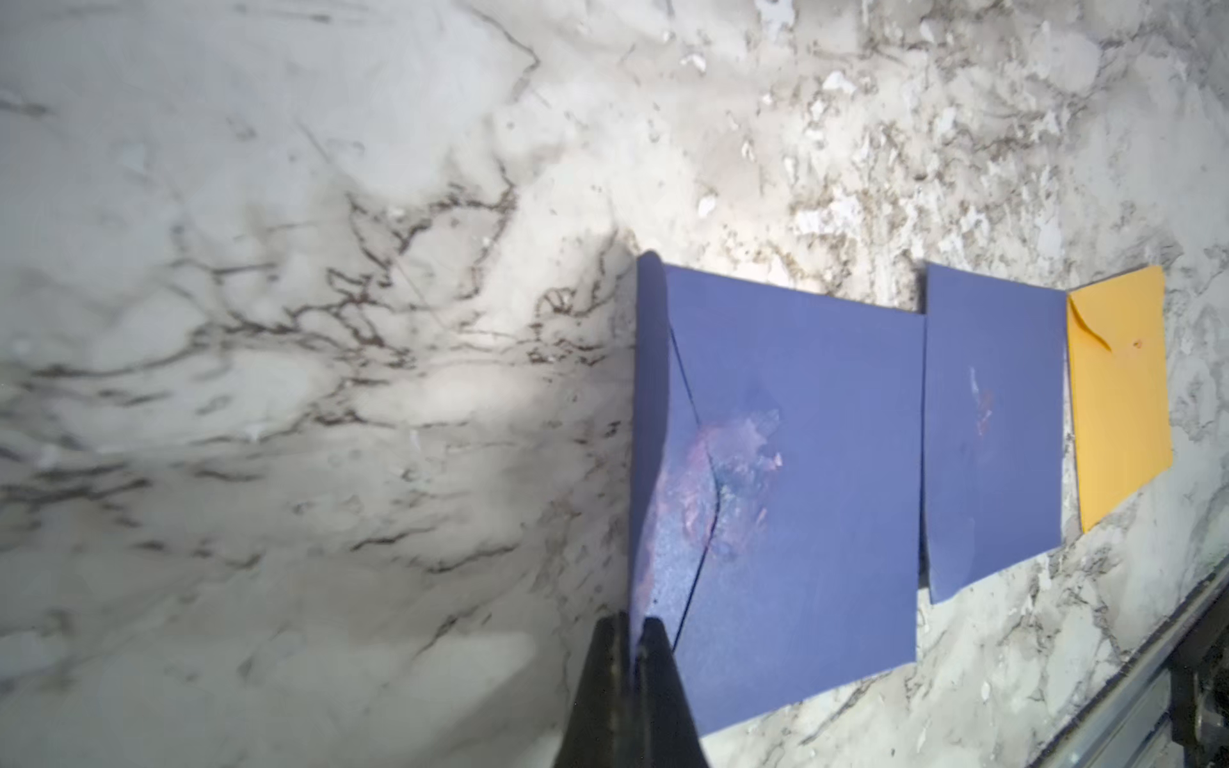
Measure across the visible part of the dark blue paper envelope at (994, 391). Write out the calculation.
Physical size ≈ 10.8 cm
Edge pixels: (991, 573), (996, 279)
Size in the image = √((996 − 991)² + (573 − 279)²) = 294 px
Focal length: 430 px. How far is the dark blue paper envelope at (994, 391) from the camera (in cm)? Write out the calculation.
Depth = focal length × physical size ÷ size in the image = 430 × 10.8 ÷ 294 = 15.8 cm
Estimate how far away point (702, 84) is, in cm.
11.0
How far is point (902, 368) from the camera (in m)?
0.14
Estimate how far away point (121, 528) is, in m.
0.07
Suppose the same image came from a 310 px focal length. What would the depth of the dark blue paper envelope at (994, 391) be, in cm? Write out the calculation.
Depth = focal length × physical size ÷ size in the image = 310 × 10.8 ÷ 294 = 11.4 cm
